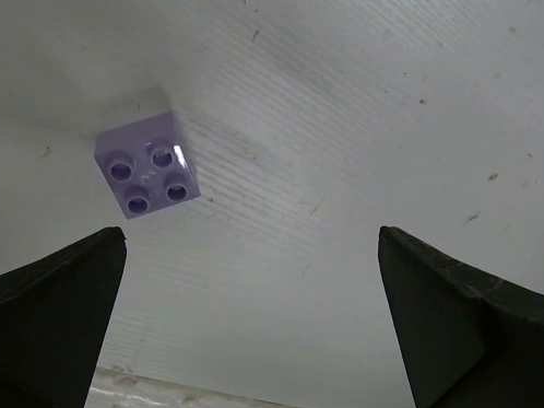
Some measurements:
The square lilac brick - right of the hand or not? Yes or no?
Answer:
no
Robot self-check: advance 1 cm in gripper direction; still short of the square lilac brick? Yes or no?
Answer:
yes
